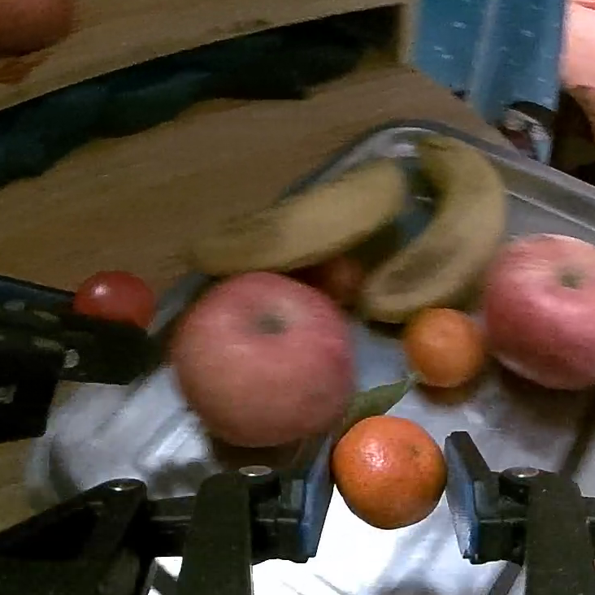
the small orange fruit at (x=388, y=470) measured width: 0.03 meters
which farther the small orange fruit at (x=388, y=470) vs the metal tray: the metal tray
